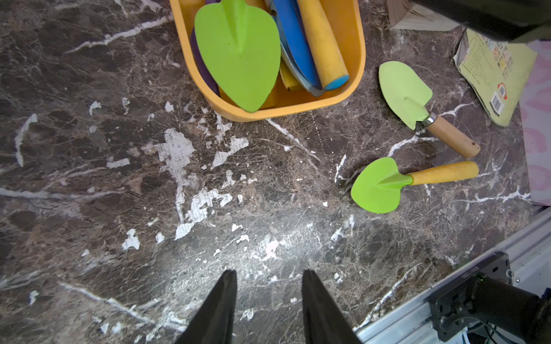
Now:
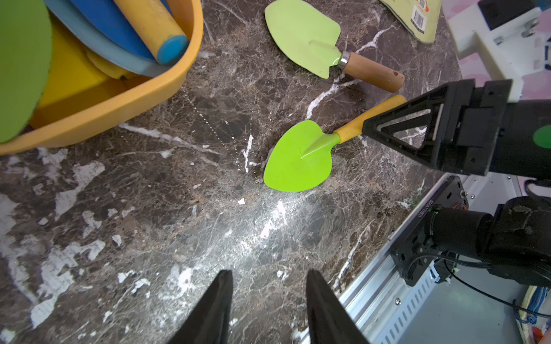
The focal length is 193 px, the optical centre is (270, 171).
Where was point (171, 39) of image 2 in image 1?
[342, 77]
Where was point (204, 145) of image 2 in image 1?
[312, 151]
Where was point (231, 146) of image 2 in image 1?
[329, 158]
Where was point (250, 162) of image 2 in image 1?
[339, 175]
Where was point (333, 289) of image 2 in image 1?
[373, 310]
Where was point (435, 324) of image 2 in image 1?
out of view
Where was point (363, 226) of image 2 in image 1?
[411, 265]
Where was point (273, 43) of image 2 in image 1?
[378, 91]
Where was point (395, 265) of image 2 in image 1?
[430, 314]
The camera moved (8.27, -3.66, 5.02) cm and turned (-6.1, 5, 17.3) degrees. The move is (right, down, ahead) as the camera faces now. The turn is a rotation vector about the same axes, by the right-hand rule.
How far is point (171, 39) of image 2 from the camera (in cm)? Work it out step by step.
Match in image 1: (342, 77)
Lens distortion: small, but non-square pixels can throw off triangulation
Depth ≈ 12.1 cm
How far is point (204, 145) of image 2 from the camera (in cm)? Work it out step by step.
Match in image 1: (312, 151)
Lens distortion: small
Without the rotation = (312, 151) rotated by (6.1, -5, -17.3) degrees = (285, 121)
Shift in x = 285 - 204 = 81 px
Pixels from centre = 285 - 270 = 15 px
Depth = (focal length × move right - pixels from centre × move ahead) / shift = (193 × 8.27 - 15 × 5.02) / 81 = (1596.11 - 75.3) / 81 = 1520.81 / 81 = 18.8 cm
